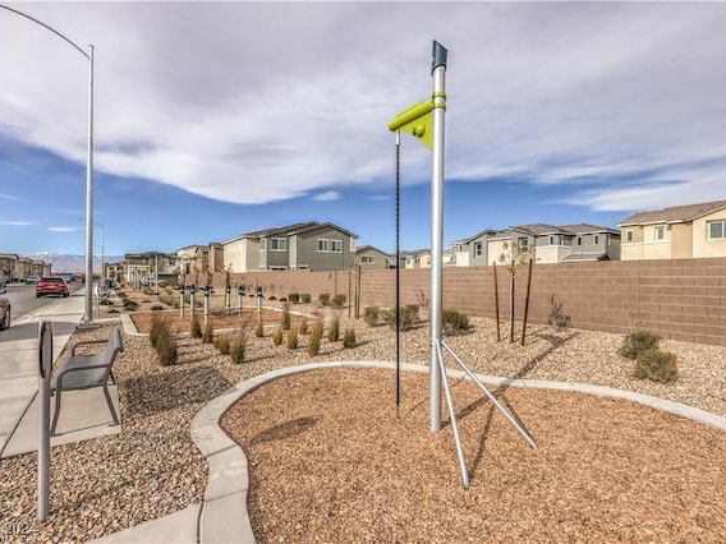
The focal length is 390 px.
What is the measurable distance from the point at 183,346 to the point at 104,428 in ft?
15.7

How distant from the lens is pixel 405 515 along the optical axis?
270 centimetres

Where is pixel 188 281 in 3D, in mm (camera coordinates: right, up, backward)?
(-23262, -1314, -52585)

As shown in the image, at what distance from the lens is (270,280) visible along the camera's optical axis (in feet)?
102

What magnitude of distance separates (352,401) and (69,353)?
280 inches

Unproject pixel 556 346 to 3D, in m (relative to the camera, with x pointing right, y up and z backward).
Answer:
(4.20, -1.63, -8.27)

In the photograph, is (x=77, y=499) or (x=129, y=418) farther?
(x=129, y=418)

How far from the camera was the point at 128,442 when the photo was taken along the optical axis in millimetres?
3866

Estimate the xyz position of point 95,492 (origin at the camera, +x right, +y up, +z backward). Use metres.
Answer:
(-2.03, -1.68, -3.01)

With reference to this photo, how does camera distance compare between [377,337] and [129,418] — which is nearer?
[129,418]

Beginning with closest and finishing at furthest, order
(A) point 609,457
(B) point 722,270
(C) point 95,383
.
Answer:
(A) point 609,457
(C) point 95,383
(B) point 722,270

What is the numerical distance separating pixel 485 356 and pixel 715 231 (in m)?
28.9

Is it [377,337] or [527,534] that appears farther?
[377,337]

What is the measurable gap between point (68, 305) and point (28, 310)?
2.77 meters

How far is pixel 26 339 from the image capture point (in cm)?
1004

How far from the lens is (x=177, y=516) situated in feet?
8.79

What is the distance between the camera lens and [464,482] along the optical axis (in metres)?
3.02

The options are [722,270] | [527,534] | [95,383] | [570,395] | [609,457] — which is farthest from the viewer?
[722,270]

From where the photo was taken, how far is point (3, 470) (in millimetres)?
3398

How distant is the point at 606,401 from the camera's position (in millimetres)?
4927

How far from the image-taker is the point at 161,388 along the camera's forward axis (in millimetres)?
5629

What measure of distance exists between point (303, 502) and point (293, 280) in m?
25.0

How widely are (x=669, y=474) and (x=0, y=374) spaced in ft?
30.2
